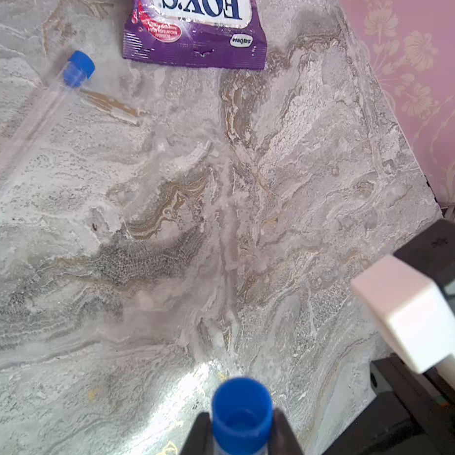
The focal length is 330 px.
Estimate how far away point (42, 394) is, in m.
0.211
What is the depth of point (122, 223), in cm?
24.6
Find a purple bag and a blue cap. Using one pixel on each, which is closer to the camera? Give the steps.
Purple bag: pixel (194, 26), depth ≈ 26.3 cm
Blue cap: pixel (240, 398), depth ≈ 8.7 cm
Compare the depths: 8.7 < 26.3
Answer: blue cap
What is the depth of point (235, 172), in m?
0.304
